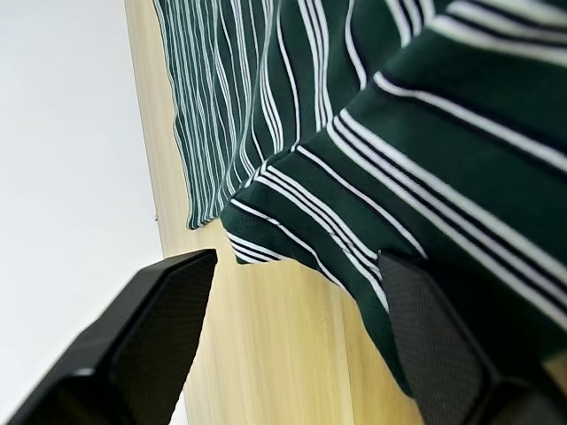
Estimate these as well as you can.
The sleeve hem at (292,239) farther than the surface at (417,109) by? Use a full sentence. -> In this image, the sleeve hem at (292,239) is behind the surface at (417,109) by roughly 5.9 centimetres.
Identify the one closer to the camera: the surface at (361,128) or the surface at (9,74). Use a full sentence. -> Of the surface at (9,74) and the surface at (361,128), the one nearer the lens is the surface at (361,128).
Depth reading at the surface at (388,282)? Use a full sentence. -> The z-distance from the camera to the surface at (388,282) is 8.5 centimetres.
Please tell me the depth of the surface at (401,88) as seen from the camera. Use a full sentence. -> The surface at (401,88) sits 7.5 centimetres from the camera.
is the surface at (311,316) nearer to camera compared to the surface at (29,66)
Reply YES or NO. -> YES
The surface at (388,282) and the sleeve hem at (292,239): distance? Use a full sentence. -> Measured in 3D, the distance from the surface at (388,282) to the sleeve hem at (292,239) is 5.8 centimetres.
